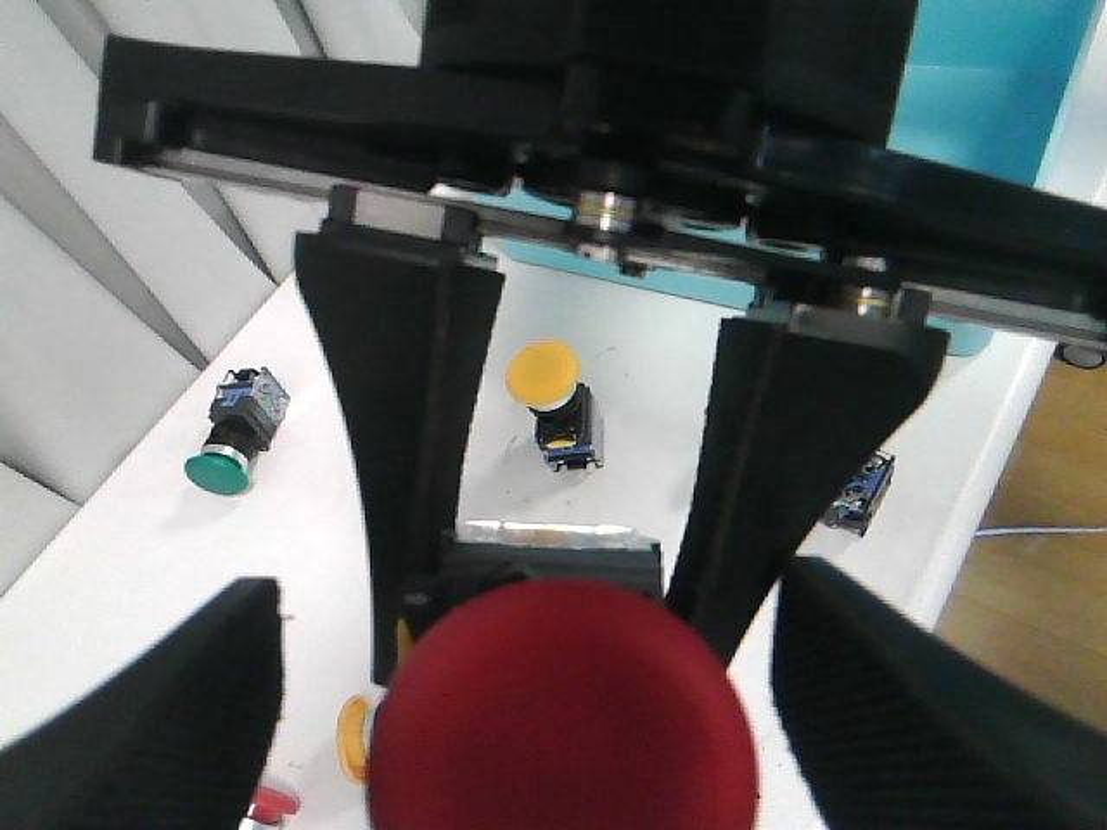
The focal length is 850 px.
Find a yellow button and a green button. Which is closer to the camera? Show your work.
Yellow button: pixel (545, 374), depth: about 41.1 cm
Green button: pixel (227, 453), depth: about 49.3 cm
Comparison: 41.1 < 49.3
Closer to the camera: yellow button
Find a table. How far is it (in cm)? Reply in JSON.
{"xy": [140, 573], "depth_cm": 50.4}
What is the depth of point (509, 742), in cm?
7.8
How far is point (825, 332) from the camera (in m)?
0.100
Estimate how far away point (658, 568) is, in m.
0.120
